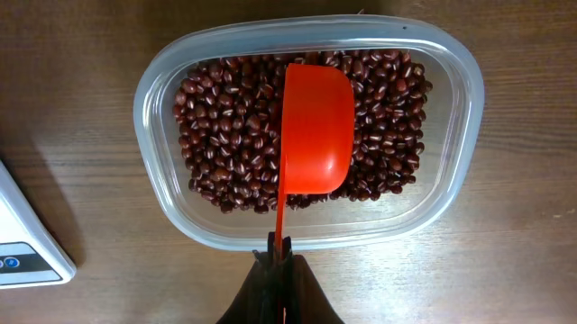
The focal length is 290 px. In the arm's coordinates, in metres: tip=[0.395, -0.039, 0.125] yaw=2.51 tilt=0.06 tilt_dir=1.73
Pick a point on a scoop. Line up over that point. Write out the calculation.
Scoop: at (317, 130)
Going straight down, the gripper lands at: (280, 162)
Gap right in the image ≈ 0.016 m
Gap up in the image ≈ 0.031 m
Image right, in the arm's axes = (cos(yaw), sin(yaw)) = (cos(2.51), sin(2.51)) = (-0.807, 0.590)
Image up, in the arm's axes = (-sin(yaw), cos(yaw)) = (-0.590, -0.807)
Move = gap right · image right + gap up · image up = 0.016 · (-0.807, 0.590) + 0.031 · (-0.590, -0.807) = (-0.031, -0.016) m
Target = tip + move = (0.395, -0.039) + (-0.031, -0.016) = (0.364, -0.055) m
Length of the move = √((-0.031)² + (-0.016)²) = 0.035 m
Lined up already (within 0.02 m)? 0.035 ≥ 0.02, so no
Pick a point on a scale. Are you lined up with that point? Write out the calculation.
Scale: at (37, 265)
Going straight down, the gripper lands at: (280, 162)
Gap right in the image ≈ -0.210 m
Gap up in the image ≈ -0.120 m
Image right, in the arm's axes = (cos(yaw), sin(yaw)) = (cos(2.51), sin(2.51)) = (-0.807, 0.590)
Image up, in the arm's axes = (-sin(yaw), cos(yaw)) = (-0.590, -0.807)
Move = gap right · image right + gap up · image up = -0.210 · (-0.807, 0.590) + (-0.120) · (-0.590, -0.807) = (0.240, -0.027) m
Target = tip + move = (0.395, -0.039) + (0.240, -0.027) = (0.635, -0.066) m
Length of the move = √(0.240² + (-0.027)²) = 0.242 m
Lined up (within 0.02 m)? 0.242 ≥ 0.02, so no
